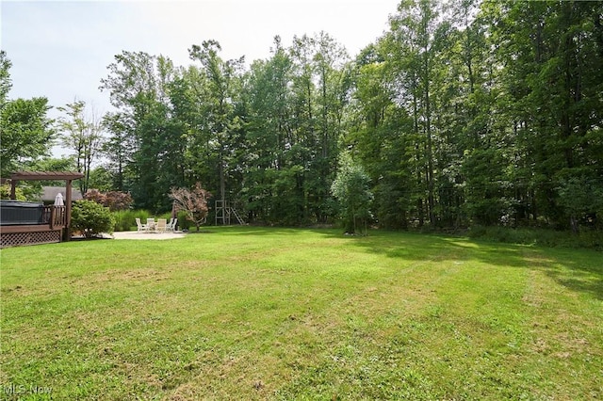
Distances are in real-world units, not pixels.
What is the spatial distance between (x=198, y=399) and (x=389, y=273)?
14.3 ft

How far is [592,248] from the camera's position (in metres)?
9.17

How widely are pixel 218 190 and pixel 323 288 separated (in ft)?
76.9

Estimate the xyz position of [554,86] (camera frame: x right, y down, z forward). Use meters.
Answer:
(10.22, -4.62, 11.15)

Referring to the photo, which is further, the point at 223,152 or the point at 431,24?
the point at 223,152

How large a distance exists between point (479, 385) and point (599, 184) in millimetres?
11743

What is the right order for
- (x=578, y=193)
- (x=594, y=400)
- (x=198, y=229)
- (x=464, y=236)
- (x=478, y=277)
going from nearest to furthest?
1. (x=594, y=400)
2. (x=478, y=277)
3. (x=578, y=193)
4. (x=464, y=236)
5. (x=198, y=229)

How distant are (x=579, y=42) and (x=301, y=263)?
1439cm

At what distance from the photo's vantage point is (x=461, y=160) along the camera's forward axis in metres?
15.4

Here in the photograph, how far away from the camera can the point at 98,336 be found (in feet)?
9.61

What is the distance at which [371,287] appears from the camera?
4.65m

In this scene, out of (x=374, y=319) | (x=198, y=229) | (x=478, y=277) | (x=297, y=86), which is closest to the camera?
(x=374, y=319)

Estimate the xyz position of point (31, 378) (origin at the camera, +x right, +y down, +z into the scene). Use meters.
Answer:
(-2.21, 1.46, 2.26)

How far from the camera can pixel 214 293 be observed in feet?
13.9

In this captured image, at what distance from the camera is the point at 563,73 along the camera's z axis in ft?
36.8

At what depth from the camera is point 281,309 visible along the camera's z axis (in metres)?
3.66

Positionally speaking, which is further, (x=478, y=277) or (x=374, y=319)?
(x=478, y=277)

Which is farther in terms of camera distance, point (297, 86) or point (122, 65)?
point (122, 65)

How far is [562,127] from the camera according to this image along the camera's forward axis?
11.3m

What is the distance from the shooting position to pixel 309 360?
2572mm

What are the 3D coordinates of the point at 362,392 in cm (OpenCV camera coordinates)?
(48, 151, 217)

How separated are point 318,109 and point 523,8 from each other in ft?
48.2

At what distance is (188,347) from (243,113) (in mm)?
26354
